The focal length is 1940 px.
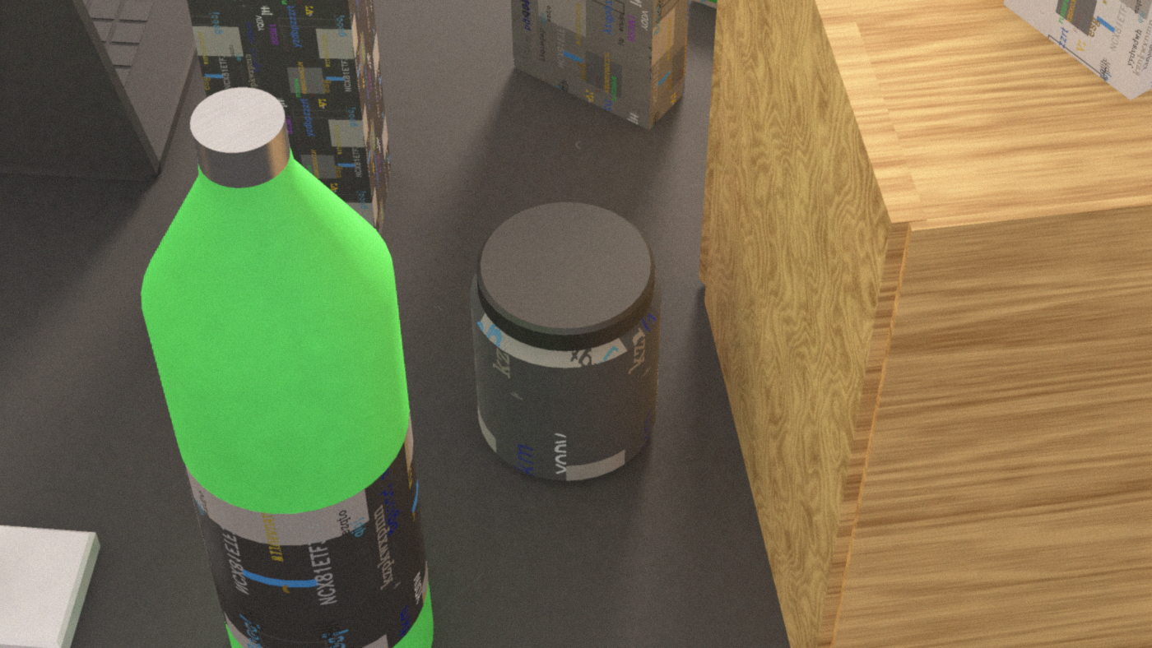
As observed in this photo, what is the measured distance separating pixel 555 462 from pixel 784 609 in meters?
0.125

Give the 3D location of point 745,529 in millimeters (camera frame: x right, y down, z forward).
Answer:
(78, 95, 890)

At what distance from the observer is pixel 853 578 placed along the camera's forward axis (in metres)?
0.747

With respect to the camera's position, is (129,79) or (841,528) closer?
(841,528)

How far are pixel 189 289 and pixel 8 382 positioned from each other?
0.340 metres

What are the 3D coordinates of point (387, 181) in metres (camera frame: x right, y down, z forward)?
(-0.100, -0.076, 1.029)

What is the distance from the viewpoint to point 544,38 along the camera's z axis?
1061 mm

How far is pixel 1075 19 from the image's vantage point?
2.095ft

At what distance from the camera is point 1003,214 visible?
0.602 metres

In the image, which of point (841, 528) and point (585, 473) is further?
point (585, 473)

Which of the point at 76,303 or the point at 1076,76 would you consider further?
the point at 76,303

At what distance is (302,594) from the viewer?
750 mm

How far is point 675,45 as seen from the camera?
103.9cm

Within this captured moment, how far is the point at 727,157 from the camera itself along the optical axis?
86.9 cm

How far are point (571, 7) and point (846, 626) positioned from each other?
0.403m

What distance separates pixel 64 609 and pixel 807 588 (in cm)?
32.2

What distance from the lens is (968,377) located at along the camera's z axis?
0.659 metres
